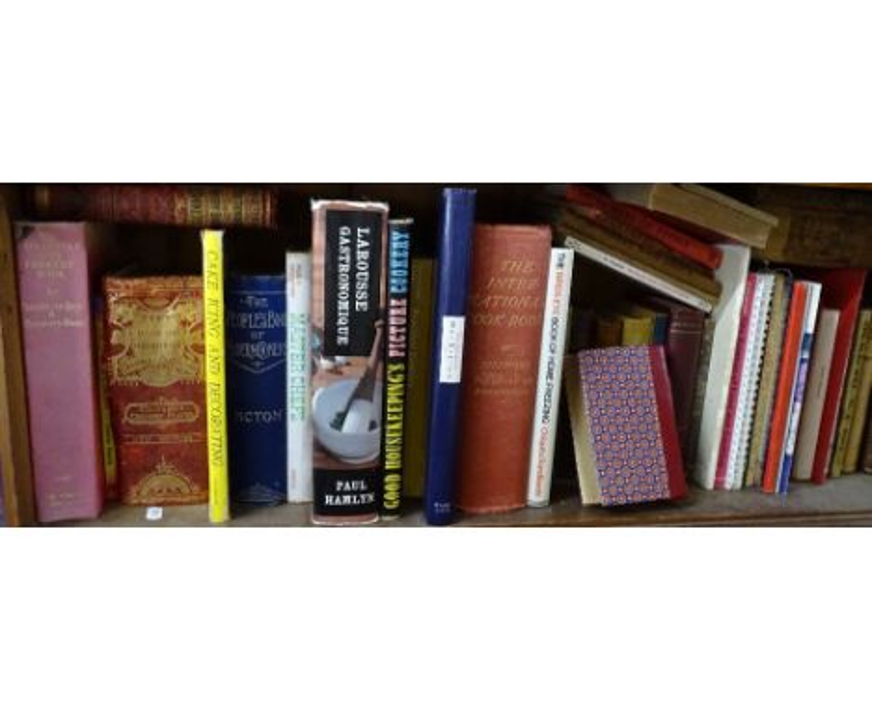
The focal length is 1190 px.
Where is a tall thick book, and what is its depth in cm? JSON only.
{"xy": [448, 349], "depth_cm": 95.6}
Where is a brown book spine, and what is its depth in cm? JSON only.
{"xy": [500, 364], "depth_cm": 99.4}
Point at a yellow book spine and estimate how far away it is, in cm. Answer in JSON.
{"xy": [217, 379], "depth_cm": 95.7}
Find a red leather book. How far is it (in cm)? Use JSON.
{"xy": [62, 364], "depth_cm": 95.3}
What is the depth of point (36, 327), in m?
0.943
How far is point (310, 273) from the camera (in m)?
0.965
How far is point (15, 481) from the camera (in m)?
0.947
